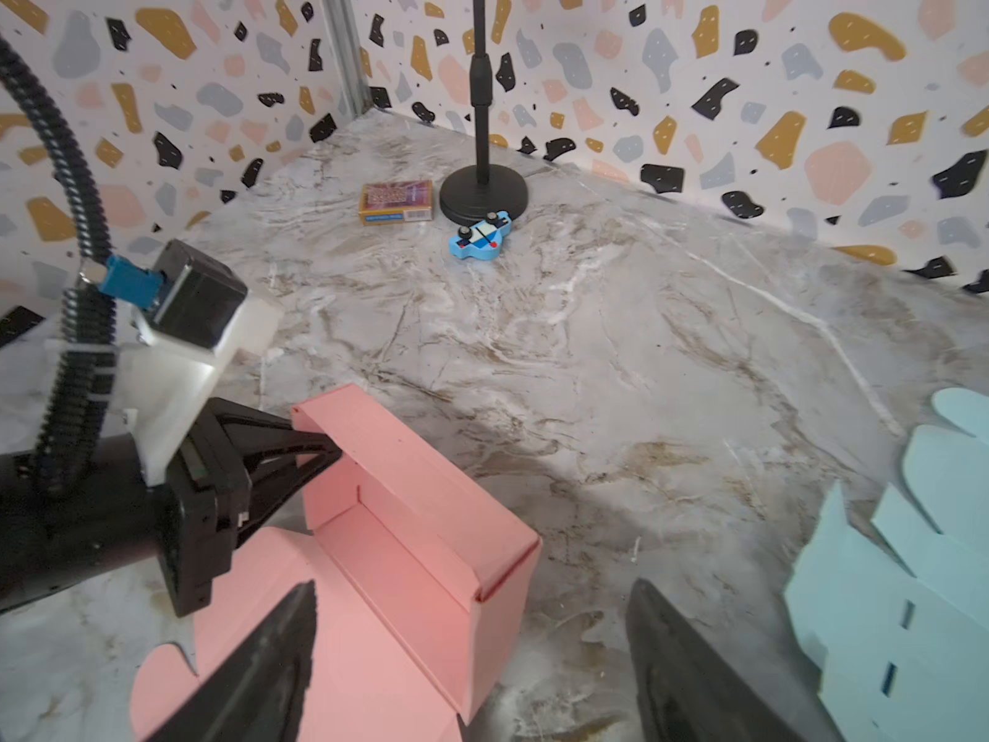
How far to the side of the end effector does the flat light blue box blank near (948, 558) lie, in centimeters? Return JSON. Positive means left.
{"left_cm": -32.1}
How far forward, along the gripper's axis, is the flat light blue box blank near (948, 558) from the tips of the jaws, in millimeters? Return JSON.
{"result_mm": 129}
